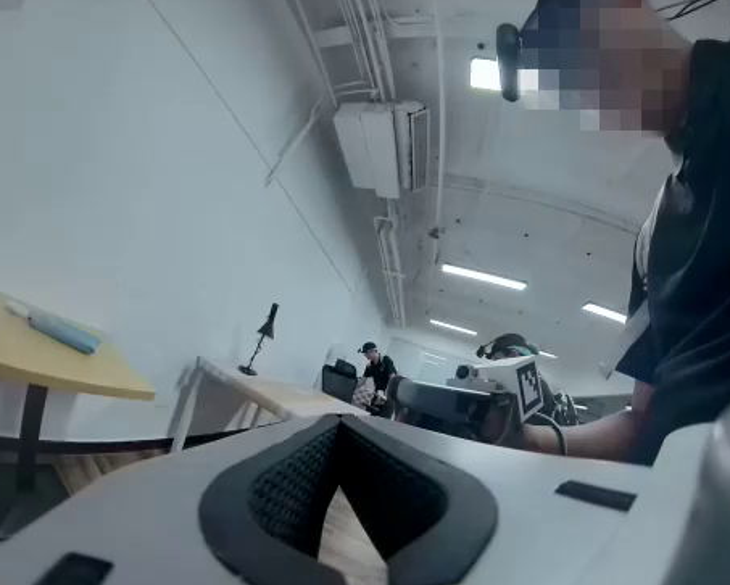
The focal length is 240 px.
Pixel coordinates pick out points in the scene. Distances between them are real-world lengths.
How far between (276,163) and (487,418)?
1.86m

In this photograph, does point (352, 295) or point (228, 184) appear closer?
point (228, 184)

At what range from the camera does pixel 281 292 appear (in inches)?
80.25

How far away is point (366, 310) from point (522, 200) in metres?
3.08

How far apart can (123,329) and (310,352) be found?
6.967ft

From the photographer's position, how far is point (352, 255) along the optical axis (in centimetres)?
329.1

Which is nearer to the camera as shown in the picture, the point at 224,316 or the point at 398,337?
the point at 224,316

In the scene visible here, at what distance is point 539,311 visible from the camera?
4949 mm

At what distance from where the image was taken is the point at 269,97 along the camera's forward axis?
4.224 feet

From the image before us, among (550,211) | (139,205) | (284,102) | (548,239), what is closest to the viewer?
(139,205)

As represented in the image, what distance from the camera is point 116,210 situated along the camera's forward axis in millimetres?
715

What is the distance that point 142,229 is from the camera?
854 mm

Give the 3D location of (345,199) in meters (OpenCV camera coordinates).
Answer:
(-0.211, -1.082, 2.699)

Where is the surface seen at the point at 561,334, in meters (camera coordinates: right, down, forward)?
(5.048, 1.058, 5.403)

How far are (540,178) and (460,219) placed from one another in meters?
1.31

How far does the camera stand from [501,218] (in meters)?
3.06

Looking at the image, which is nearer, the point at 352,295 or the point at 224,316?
the point at 224,316

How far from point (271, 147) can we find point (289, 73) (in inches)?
23.66

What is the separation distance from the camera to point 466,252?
404.3cm

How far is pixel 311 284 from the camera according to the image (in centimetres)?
248.9

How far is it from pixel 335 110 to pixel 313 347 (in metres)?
2.54

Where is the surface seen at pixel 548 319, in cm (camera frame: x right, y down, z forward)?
(430.5, 63.3, 506.9)

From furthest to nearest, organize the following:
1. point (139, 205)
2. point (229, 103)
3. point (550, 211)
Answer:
point (550, 211) → point (229, 103) → point (139, 205)
